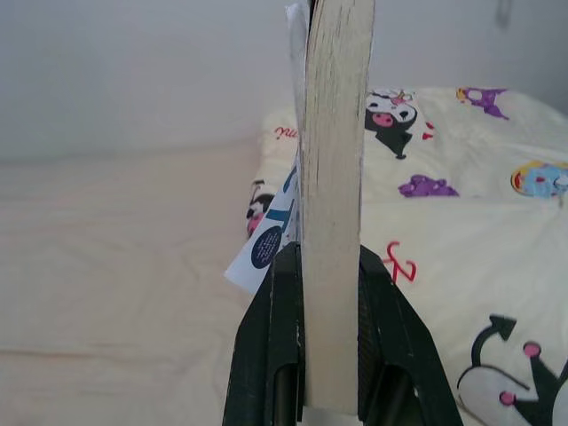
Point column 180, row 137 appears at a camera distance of 887 mm.
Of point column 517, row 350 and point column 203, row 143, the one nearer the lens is point column 517, row 350.
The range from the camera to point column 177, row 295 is 472 mm.
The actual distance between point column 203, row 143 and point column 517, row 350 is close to 776 mm.
